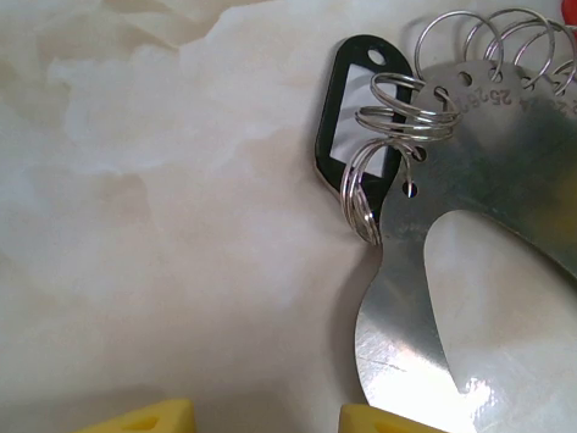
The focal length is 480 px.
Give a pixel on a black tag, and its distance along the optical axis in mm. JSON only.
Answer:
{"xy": [353, 105], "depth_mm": 127}

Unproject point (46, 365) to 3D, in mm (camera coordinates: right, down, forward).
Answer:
(-47, 29, 89)

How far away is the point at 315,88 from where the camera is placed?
0.12 m

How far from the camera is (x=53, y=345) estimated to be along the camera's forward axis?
0.09 meters

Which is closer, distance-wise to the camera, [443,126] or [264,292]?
[264,292]

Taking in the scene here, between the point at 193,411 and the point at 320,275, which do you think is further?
the point at 320,275

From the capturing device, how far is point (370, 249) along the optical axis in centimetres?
11.6

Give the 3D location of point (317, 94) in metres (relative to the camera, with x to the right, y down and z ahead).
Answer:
(0.007, -0.031, 0.125)

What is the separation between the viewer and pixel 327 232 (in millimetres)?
115

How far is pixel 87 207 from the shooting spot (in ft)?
0.33

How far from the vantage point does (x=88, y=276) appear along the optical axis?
0.10 m

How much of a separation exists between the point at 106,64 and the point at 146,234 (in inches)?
1.64

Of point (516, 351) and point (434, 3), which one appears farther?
point (434, 3)

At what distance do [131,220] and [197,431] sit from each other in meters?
0.05

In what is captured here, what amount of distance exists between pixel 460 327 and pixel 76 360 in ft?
0.29

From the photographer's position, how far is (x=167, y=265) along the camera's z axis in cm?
10.1

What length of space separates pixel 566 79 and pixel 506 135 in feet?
0.10

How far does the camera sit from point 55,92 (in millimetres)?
105
